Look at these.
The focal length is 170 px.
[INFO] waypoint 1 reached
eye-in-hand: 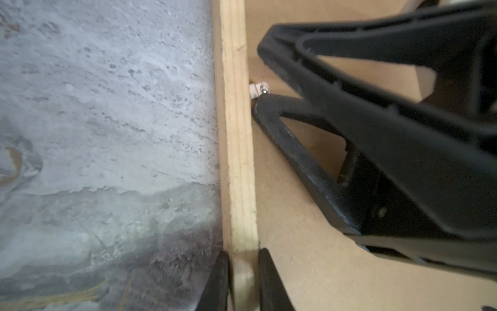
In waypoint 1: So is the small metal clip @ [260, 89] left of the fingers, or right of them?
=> right
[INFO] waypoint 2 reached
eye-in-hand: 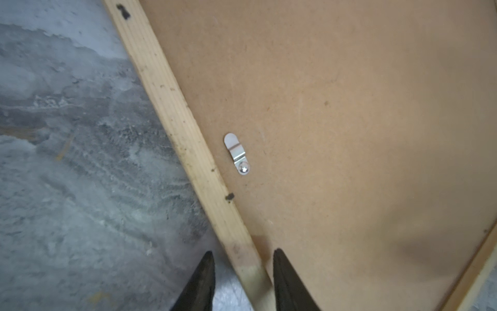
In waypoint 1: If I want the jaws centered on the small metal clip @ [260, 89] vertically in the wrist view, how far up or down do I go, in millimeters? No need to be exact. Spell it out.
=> seventy-six millimetres up
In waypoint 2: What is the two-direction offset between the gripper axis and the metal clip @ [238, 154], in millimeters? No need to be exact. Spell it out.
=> two millimetres left, forty-six millimetres up
